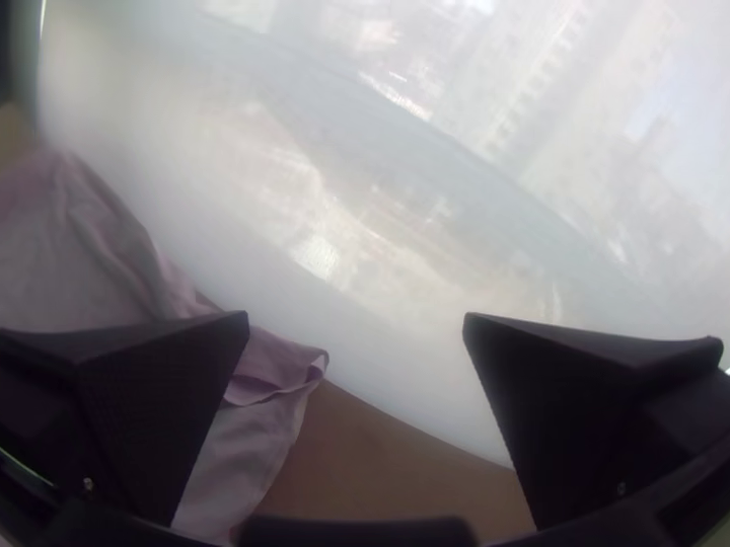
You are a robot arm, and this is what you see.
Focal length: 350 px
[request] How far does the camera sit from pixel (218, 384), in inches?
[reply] 3.5 in
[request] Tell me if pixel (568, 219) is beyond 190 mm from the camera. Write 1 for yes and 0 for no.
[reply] 1
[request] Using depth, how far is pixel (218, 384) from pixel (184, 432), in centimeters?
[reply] 2.1 cm
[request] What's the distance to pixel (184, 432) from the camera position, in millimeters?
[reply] 71 mm
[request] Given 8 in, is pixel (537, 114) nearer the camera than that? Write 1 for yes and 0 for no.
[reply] 0
